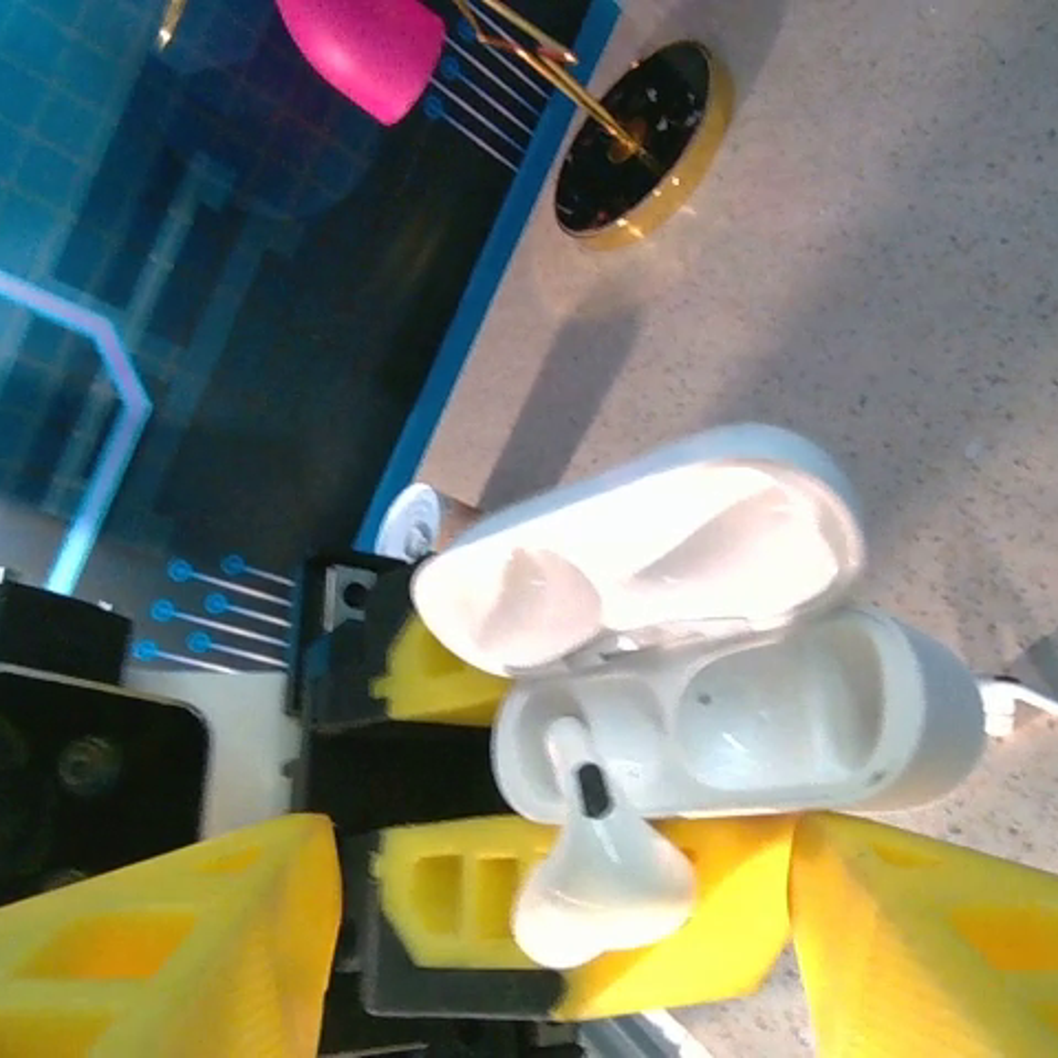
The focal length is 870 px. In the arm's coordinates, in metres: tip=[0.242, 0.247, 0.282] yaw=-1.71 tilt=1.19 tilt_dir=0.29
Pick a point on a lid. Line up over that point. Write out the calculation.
Lid: at (719, 534)
Spot straight below the gripper: (577, 861)
Gap right in the image ≈ 0.027 m
Gap up in the image ≈ 0.027 m
Image right, in the arm's axes = (cos(yaw), sin(yaw)) = (cos(-1.71), sin(-1.71)) = (-0.139, -0.990)
Image up, in the arm's axes = (-sin(yaw), cos(yaw)) = (0.990, -0.139)
Move = gap right × image right + gap up × image up = 0.027 × (-0.139, -0.990) + 0.027 × (0.990, -0.139) = (0.023, -0.030) m
New position = tip + move = (0.242, 0.247) + (0.023, -0.030) = (0.265, 0.217) m
Distance to move = √(0.023² + (-0.030)²) = 0.038 m
Already lined up (within 0.02 m)? 0.038 ≥ 0.02, so no
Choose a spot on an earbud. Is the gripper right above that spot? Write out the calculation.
Earbud: at (613, 891)
Spot straight below the gripper: (577, 861)
Gap right in the image ≈ 0.004 m
Gap up in the image ≈ -0.004 m
Image right, in the arm's axes = (cos(yaw), sin(yaw)) = (cos(-1.71), sin(-1.71)) = (-0.139, -0.990)
Image up, in the arm's axes = (-sin(yaw), cos(yaw)) = (0.990, -0.139)
Move = gap right × image right + gap up × image up = 0.004 × (-0.139, -0.990) + (-0.004) × (0.990, -0.139) = (-0.005, -0.003) m
New position = tip + move = (0.242, 0.247) + (-0.005, -0.003) = (0.237, 0.244) m
Distance to move = √((-0.005)² + (-0.003)²) = 0.006 m
Lined up (within 0.02 m)? 0.006 < 0.02, so yes
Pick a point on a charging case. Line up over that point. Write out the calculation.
Charging case: at (657, 600)
Spot straight below the gripper: (577, 861)
Gap right in the image ≈ 0.015 m
Gap up in the image ≈ 0.025 m
Image right, in the arm's axes = (cos(yaw), sin(yaw)) = (cos(-1.71), sin(-1.71)) = (-0.139, -0.990)
Image up, in the arm's axes = (-sin(yaw), cos(yaw)) = (0.990, -0.139)
Move = gap right × image right + gap up × image up = 0.015 × (-0.139, -0.990) + 0.025 × (0.990, -0.139) = (0.023, -0.018) m
New position = tip + move = (0.242, 0.247) + (0.023, -0.018) = (0.265, 0.229) m
Distance to move = √(0.023² + (-0.018)²) = 0.029 m
Already lined up (within 0.02 m)? 0.029 ≥ 0.02, so no
